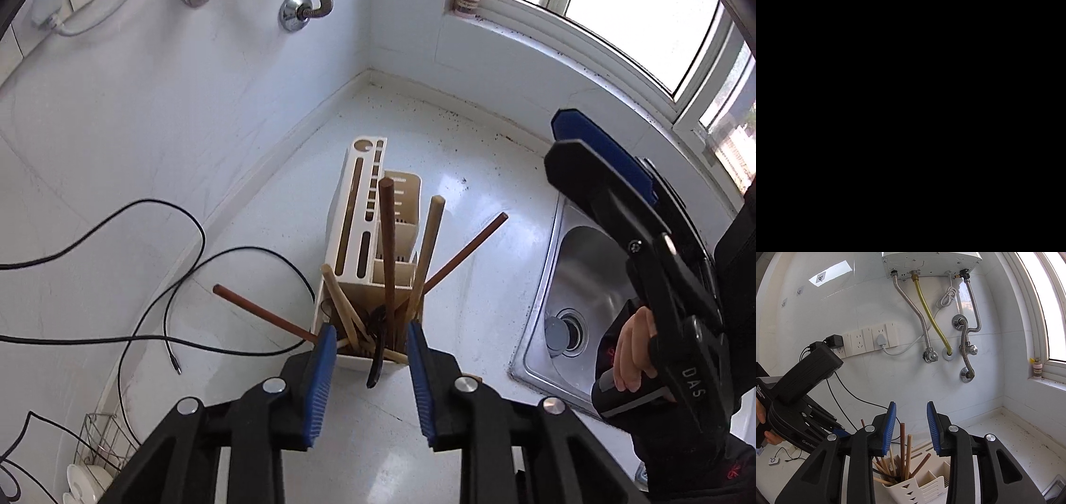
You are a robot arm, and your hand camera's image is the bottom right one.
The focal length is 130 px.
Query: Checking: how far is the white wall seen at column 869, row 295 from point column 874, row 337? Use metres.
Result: 0.180 m
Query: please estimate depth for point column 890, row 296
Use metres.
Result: 0.403 m
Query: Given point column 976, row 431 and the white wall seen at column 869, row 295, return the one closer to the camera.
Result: The white wall seen at column 869, row 295
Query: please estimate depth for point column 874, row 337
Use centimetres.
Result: 42.7 cm
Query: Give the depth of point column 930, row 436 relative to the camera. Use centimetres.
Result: 51.5 cm
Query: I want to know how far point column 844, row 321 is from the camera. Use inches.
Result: 16.2 in
